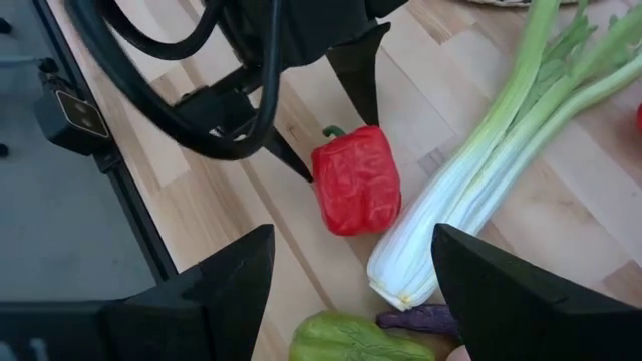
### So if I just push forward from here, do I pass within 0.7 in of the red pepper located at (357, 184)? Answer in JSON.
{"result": false}

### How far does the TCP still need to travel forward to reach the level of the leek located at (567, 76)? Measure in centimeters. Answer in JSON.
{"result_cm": 17}

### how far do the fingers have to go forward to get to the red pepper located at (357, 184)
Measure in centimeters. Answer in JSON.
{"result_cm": 12}

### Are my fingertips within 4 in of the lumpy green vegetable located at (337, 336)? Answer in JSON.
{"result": false}

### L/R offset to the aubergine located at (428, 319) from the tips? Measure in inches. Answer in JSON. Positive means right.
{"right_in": 3}

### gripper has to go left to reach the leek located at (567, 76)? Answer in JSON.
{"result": false}

